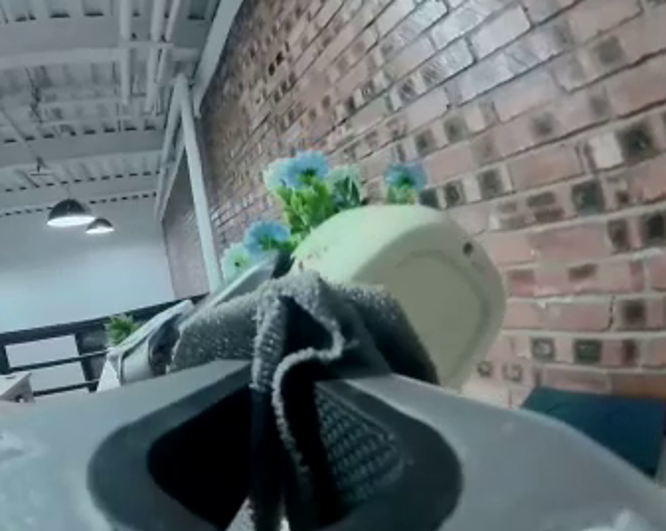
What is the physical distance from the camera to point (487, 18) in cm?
39.9

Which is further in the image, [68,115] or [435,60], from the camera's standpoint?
[68,115]

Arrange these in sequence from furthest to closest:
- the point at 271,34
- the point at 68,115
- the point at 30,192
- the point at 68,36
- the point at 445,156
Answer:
the point at 30,192 → the point at 68,115 → the point at 68,36 → the point at 271,34 → the point at 445,156

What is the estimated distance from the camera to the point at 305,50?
0.80 metres

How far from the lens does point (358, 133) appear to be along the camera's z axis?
28.98 inches

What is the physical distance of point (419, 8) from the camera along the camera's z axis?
0.48 meters

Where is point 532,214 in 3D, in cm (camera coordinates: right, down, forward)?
(33.9, -7.4, 46.7)

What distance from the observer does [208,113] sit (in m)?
1.75

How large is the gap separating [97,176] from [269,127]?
3.46 meters

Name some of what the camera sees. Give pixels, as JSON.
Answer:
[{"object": "pot", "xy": [421, 275]}, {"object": "bunched grey cloth", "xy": [311, 379]}]

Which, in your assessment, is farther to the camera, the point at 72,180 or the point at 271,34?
the point at 72,180

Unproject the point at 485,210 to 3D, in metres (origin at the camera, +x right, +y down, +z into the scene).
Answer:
(0.286, -0.094, 0.535)

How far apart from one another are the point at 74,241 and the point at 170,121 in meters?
2.38

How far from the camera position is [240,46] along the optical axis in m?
1.16

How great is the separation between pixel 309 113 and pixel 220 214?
1.25 m

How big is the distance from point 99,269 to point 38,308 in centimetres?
101.1

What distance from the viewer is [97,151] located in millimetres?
2648

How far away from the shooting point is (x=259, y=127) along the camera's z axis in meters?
1.18
